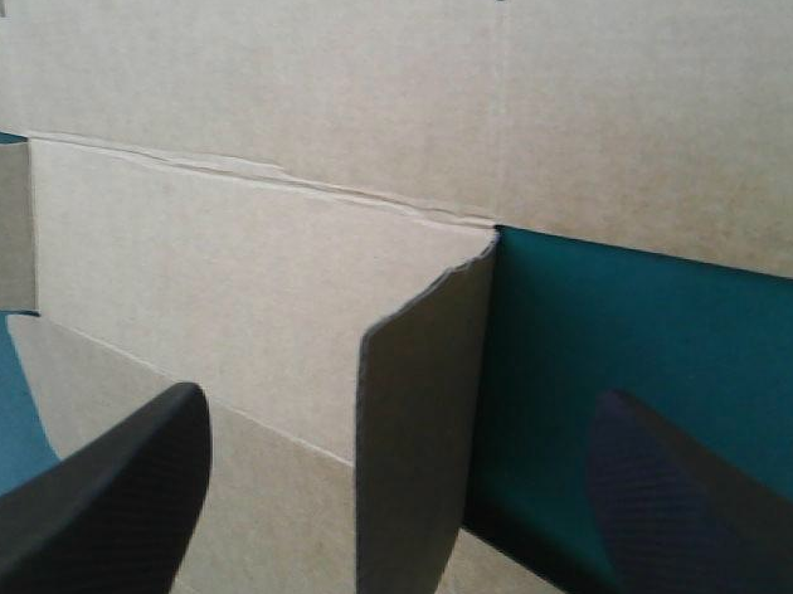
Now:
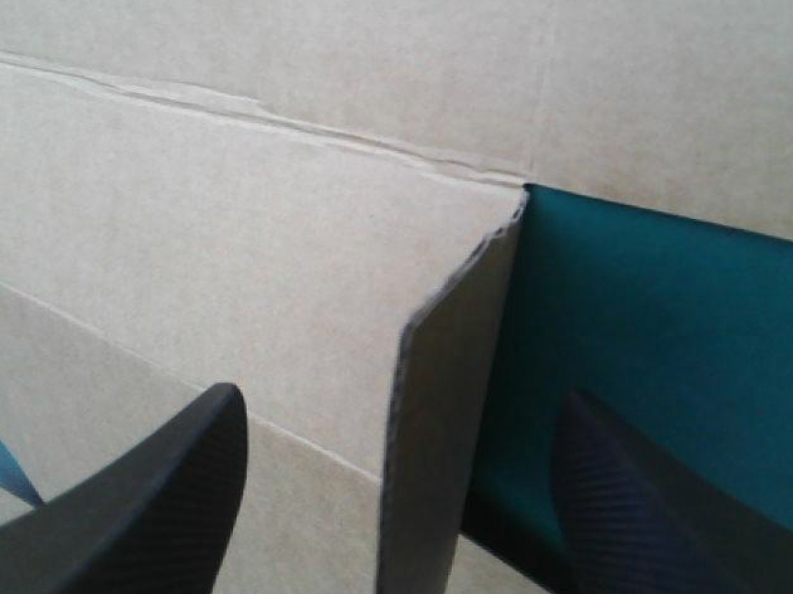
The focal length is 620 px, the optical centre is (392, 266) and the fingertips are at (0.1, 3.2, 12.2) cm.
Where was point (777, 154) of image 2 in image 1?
[683, 194]
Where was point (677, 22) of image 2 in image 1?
[595, 94]
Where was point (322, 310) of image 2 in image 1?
[340, 339]
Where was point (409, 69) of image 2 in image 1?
[398, 138]
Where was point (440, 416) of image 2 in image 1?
[414, 412]
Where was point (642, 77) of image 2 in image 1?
[574, 137]
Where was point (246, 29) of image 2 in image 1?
[269, 110]
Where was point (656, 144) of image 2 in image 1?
[591, 189]
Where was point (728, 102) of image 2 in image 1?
[640, 154]
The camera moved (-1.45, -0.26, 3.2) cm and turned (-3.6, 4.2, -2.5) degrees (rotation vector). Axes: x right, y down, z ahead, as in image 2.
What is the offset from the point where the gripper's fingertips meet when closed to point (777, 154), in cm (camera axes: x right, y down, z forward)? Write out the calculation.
In image 1: (683, 194)
Lens distortion: small
Without the rotation = (683, 194) rotated by (3.6, -4.2, 2.5) degrees = (635, 169)
Disparity in x = 635 - 777 = -142 px
Pixels from centre = 635 - 392 = 243 px
Depth = (focal length * move right - pixels from centre * move ahead) / disparity = (620 * (-1.45) - 243 * 3.2) / (-142) = (-899 - 777.6) / (-142) = -1676.6 / (-142) = 11.8 cm
Right of the camera = (x - centre x) * depth / focal length = (777 - 392) * 11.8 / 620 = 7.3 cm
Down from the camera = (y - centre y) * depth / focal length = (154 - 266) * 11.8 / 620 = -2.1 cm
From the fingertips = (right, down, depth) - fingertips = (7.3, -2.1, 11.8) - (0.1, 3.2, 12.2) = (7.2, -5.3, -0.4) cm
Between the fingers? no
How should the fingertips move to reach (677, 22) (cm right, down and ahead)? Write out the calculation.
In image 1: (595, 94)
Lens distortion: small
Without the rotation = (595, 94) rotated by (3.6, -4.2, 2.5) degrees = (557, 64)
Disparity in x = 557 - 677 = -120 px
Pixels from centre = 557 - 392 = 165 px
Depth = (focal length * move right - pixels from centre * move ahead) / disparity = (620 * (-1.45) - 165 * 3.2) / (-120) = (-899 - 528) / (-120) = -1427 / (-120) = 11.9 cm
Right of the camera = (x - centre x) * depth / focal length = (677 - 392) * 11.9 / 620 = 5.5 cm
Down from the camera = (y - centre y) * depth / focal length = (22 - 266) * 11.9 / 620 = -4.7 cm
From the fingertips = (right, down, depth) - fingertips = (5.5, -4.7, 11.9) - (0.1, 3.2, 12.2) = (5.4, -7.9, -0.3) cm
Between the fingers? no
